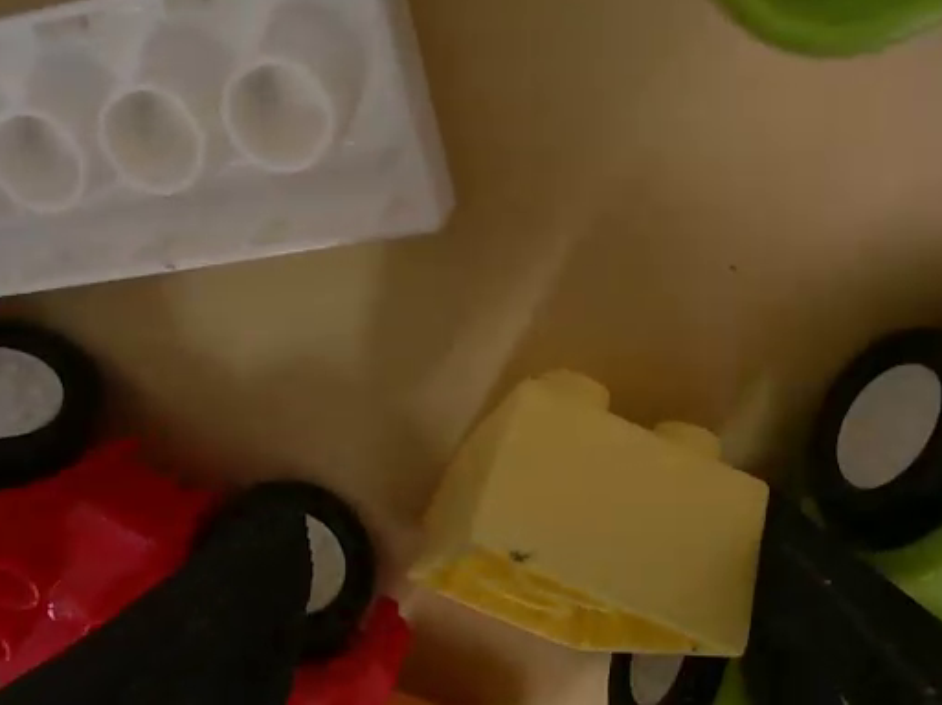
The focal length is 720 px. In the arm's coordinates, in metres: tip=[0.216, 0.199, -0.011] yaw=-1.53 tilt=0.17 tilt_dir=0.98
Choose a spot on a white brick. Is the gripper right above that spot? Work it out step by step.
White brick: pixel (173, 127)
Spot straight below the gripper: (534, 462)
Offset right in the picture ≈ -0.043 m
Offset up in the picture ≈ 0.053 m
Picture right, in the arm's axes = (cos(yaw), sin(yaw)) = (cos(-1.53), sin(-1.53)) = (0.041, -0.999)
Picture up, in the arm's axes = (-sin(yaw), cos(yaw)) = (0.999, 0.041)
Move = offset right · picture right + offset up · picture up = -0.043 · (0.041, -0.999) + 0.053 · (0.999, 0.041) = (0.051, 0.045) m
New position = tip + move = (0.216, 0.199) + (0.051, 0.045) = (0.267, 0.244) m
Distance to move = √(0.051² + 0.045²) = 0.068 m
Lined up (within 0.02 m)? 0.068 ≥ 0.02, so no
